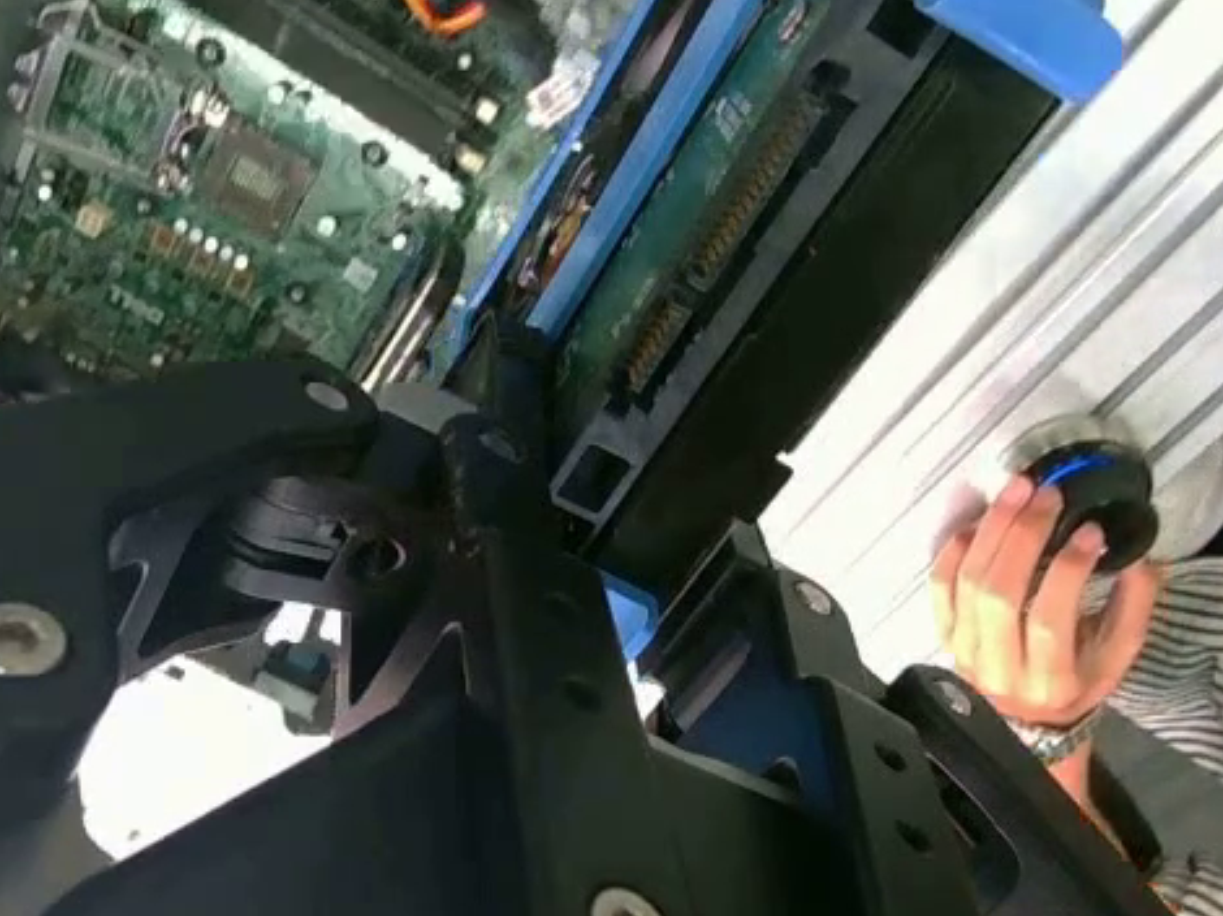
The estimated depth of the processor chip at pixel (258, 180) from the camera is 44 centimeters.
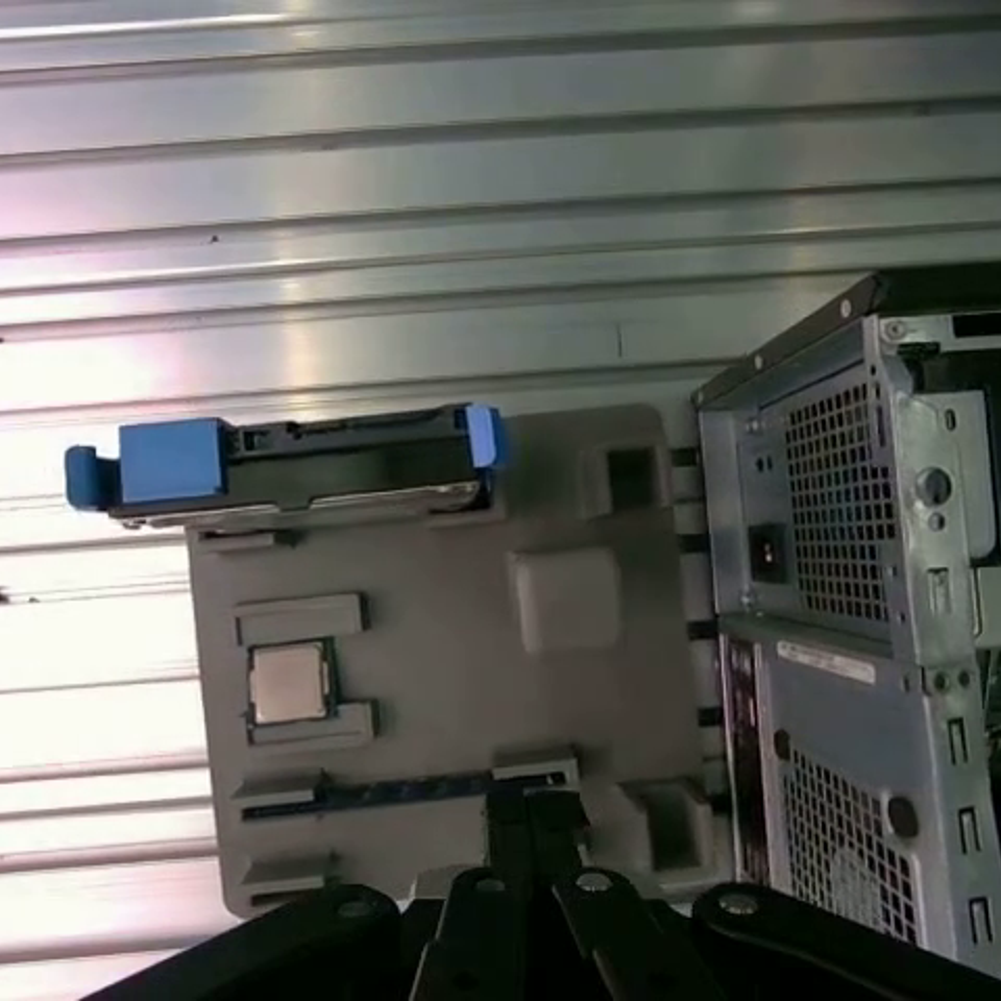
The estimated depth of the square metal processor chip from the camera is 36 centimeters.
